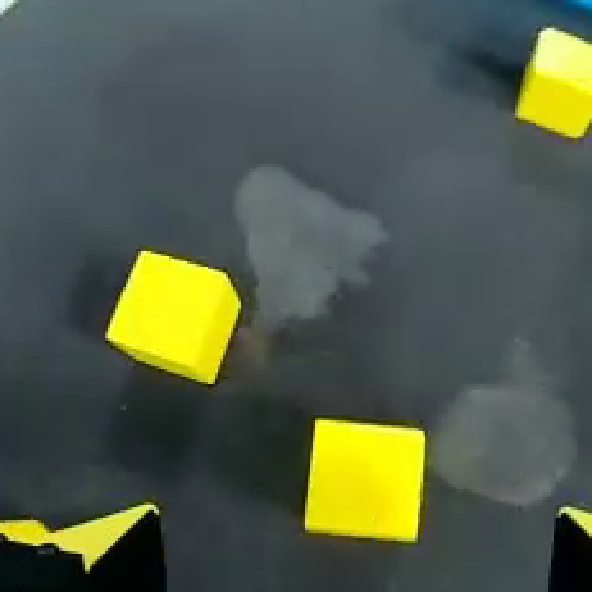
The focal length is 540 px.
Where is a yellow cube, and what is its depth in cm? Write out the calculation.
Pixel: (172, 321)
Edge pixels: (157, 367), (194, 264)
Span in the image = sqrt((194 - 157)**2 + (367 - 264)**2) = 109 px
Actual span ~ 3.3 cm
Depth = focal length * actual span / span in the image = 540 * 3.3 / 109 = 16.3 cm
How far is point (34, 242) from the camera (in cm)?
19.1
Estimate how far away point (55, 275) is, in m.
0.19
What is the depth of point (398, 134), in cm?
21.1
